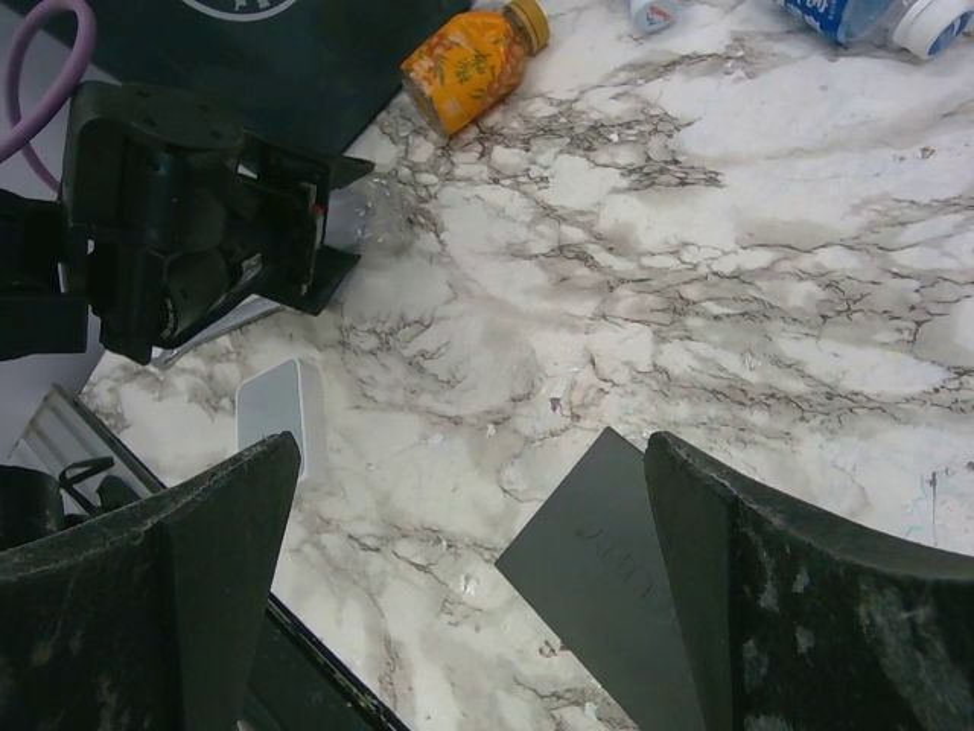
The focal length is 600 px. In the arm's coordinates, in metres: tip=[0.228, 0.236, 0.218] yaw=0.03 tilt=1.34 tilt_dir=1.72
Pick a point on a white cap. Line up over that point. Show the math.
White cap: at (932, 23)
Where the gripper would land: (659, 551)
Error right in the image ≈ 0.186 m
Error up in the image ≈ 0.249 m
Image right, in the arm's axes = (cos(yaw), sin(yaw)) = (cos(0.03), sin(0.03)) = (1.000, 0.030)
Image up, in the arm's axes = (-sin(yaw), cos(yaw)) = (-0.030, 1.000)
Move = error right × image right + error up × image up = 0.186 × (1.000, 0.030) + 0.249 × (-0.030, 1.000) = (0.179, 0.255) m
New position = tip + move = (0.228, 0.236) + (0.179, 0.255) = (0.407, 0.491) m
Length of the move = √(0.179² + 0.255²) = 0.312 m
Lined up to begin with (within 0.02 m)? 0.312 ≥ 0.02, so no
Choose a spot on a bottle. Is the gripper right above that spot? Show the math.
Bottle: at (472, 64)
Where the gripper would land: (659, 551)
Error right in the image ≈ -0.078 m
Error up in the image ≈ 0.353 m
Image right, in the arm's axes = (cos(yaw), sin(yaw)) = (cos(0.03), sin(0.03)) = (1.000, 0.030)
Image up, in the arm's axes = (-sin(yaw), cos(yaw)) = (-0.030, 1.000)
Move = error right × image right + error up × image up = -0.078 × (1.000, 0.030) + 0.353 × (-0.030, 1.000) = (-0.089, 0.351) m
New position = tip + move = (0.228, 0.236) + (-0.089, 0.351) = (0.139, 0.587) m
Length of the move = √((-0.089)² + 0.351²) = 0.362 m
Lined up (within 0.02 m)? 0.362 ≥ 0.02, so no
